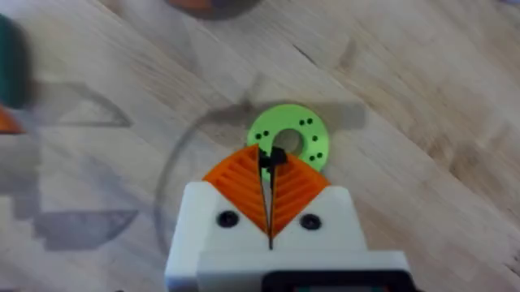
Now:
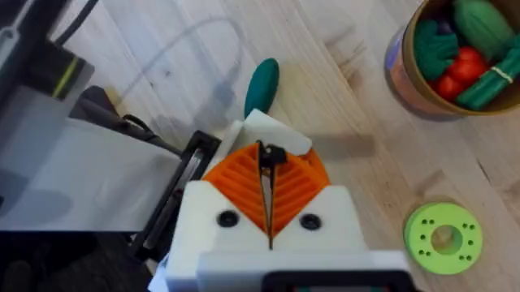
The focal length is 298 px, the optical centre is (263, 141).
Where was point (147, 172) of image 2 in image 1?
out of view
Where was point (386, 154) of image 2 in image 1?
[192, 78]
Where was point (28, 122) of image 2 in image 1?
out of view
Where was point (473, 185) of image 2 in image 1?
[300, 74]
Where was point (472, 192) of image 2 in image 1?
[302, 83]
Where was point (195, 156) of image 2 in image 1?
out of view
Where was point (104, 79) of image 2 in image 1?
out of view
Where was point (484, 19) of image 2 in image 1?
out of view
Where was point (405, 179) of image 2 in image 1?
[226, 97]
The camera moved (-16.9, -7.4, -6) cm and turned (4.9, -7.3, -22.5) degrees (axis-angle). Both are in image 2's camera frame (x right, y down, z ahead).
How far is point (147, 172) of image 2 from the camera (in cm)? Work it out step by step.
Match in image 1: out of view, so can't triangulate
Depth: about 18.3 cm
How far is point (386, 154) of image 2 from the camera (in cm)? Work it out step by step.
Match in image 1: (192, 78)
Lens distortion: small
With the camera's turn undone = (192, 78) rotated by (-4.9, 7.3, 22.5) degrees = (255, 90)
Parallax in x = 255 - 386 = -131 px
Pixels from centre = 255 - 263 = -8 px
Depth = (focal length * move right - pixels from centre * move ahead) / parallax = (298 * (-16.9) - (-8) * (-6)) / (-131) = (-5036.2 - 48) / (-131) = -5084.2 / (-131) = 38.8 cm
